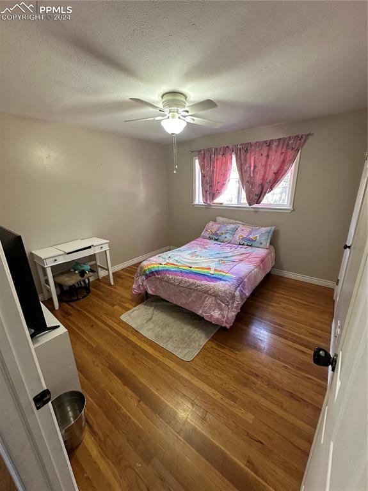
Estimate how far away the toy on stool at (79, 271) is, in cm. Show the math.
Edges: (73, 264), (89, 273)
True size across the line of sight ~ 26.2 cm
Size in the image = sqrt((89 - 73)**2 + (273 - 264)**2) = 18 px
Focal length ~ 200 px
Depth = focal length * true size / size in the image = 200 * 26.2 / 18 = 291.1 cm
